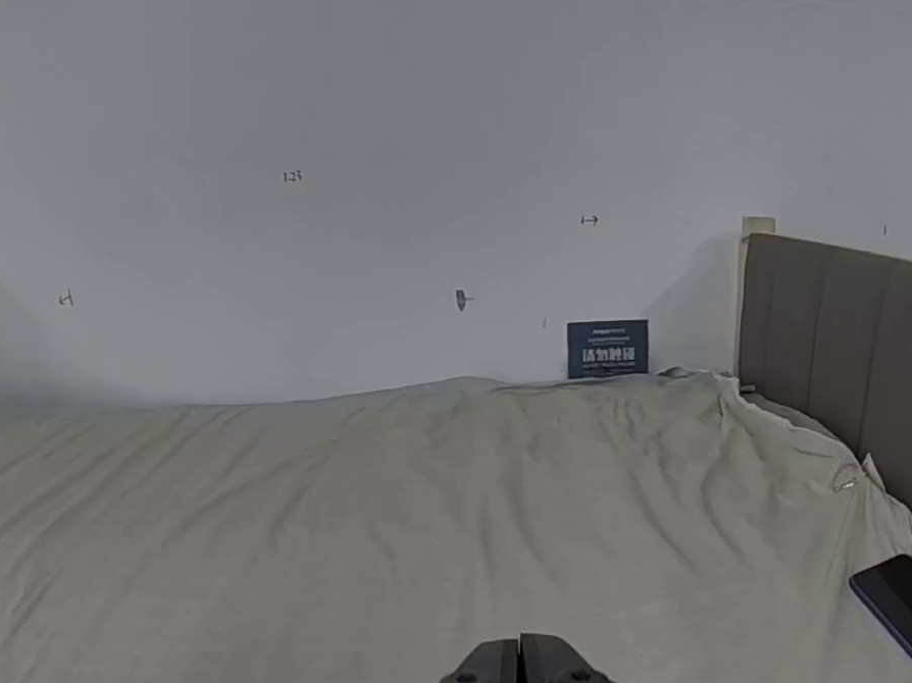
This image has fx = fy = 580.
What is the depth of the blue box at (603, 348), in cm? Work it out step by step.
Real size ≈ 17.4 cm
Endpoints: (568, 350), (647, 347)
Size in pixels = sqrt((647 - 568)^2 + (350 - 347)^2) = 79 px
Distance from the camera = focal length * real size / size in pixels = 580 * 17.4 / 79 = 127.7 cm
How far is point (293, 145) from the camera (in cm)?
106.3
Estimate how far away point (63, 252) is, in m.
1.067
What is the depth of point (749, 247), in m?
1.090
